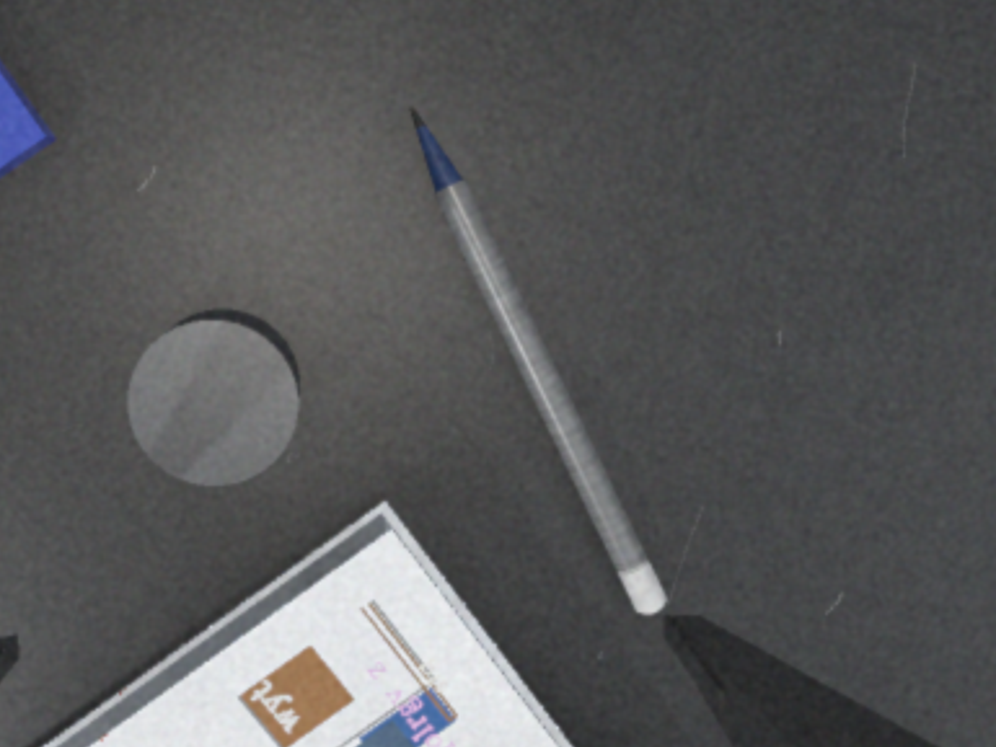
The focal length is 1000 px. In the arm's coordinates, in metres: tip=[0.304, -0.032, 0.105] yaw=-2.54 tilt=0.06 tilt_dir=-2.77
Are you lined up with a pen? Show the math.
Pen: at (539, 373)
Going straight down, the gripper lands at: (338, 568)
Offset right in the picture ≈ 0.042 m
Offset up in the picture ≈ 0.034 m
Picture right, in the arm's axes = (cos(yaw), sin(yaw)) = (cos(-2.54), sin(-2.54)) = (-0.824, -0.566)
Picture up, in the arm's axes = (-sin(yaw), cos(yaw)) = (0.566, -0.824)
Move = offset right × picture right + offset up × picture up = 0.042 × (-0.824, -0.566) + 0.034 × (0.566, -0.824) = (-0.015, -0.052) m
Goal = tip + move = (0.304, -0.032) + (-0.015, -0.052) = (0.289, -0.084) m
Distance to move = √((-0.015)² + (-0.052)²) = 0.054 m
Lined up (within 0.02 m)? 0.054 ≥ 0.02, so no
